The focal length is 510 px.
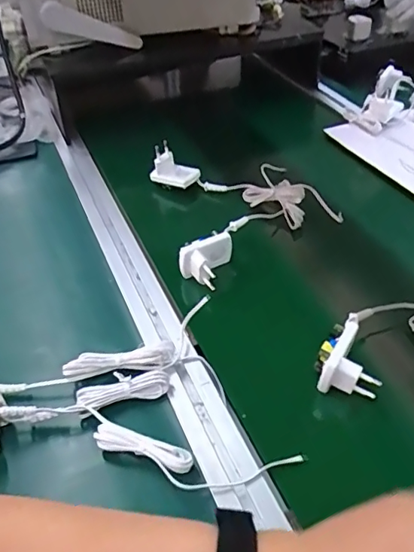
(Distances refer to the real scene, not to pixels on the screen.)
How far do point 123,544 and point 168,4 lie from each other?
807 millimetres

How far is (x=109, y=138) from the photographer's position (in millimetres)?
1164

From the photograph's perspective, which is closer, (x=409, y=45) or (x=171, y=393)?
(x=171, y=393)

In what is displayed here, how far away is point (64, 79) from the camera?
2.729 feet

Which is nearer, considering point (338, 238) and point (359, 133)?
point (338, 238)

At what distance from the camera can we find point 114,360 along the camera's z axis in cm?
44.7

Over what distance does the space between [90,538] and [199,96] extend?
1.07m

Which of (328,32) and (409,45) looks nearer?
(409,45)

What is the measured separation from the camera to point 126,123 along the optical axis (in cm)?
118.7

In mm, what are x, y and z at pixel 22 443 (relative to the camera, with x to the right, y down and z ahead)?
(-151, 138, 425)

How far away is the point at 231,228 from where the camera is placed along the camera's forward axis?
566 millimetres

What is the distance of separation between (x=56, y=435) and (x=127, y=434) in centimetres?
7.8

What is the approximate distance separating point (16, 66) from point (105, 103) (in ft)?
0.64

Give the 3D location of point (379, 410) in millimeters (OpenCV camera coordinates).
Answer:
(151, 117, 438)

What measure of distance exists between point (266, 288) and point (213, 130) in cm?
67.5

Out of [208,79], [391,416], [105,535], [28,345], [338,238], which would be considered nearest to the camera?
[105,535]

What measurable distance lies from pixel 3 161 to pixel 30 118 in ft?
0.29

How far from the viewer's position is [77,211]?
2.655ft

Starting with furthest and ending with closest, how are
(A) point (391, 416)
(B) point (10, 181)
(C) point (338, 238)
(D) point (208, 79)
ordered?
(D) point (208, 79)
(B) point (10, 181)
(C) point (338, 238)
(A) point (391, 416)

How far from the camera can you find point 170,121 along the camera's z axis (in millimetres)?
1190

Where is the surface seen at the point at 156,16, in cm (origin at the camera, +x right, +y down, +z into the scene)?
(-8.1, -42.2, 83.8)

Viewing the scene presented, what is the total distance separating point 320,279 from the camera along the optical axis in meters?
0.62

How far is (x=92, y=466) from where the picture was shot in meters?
0.40
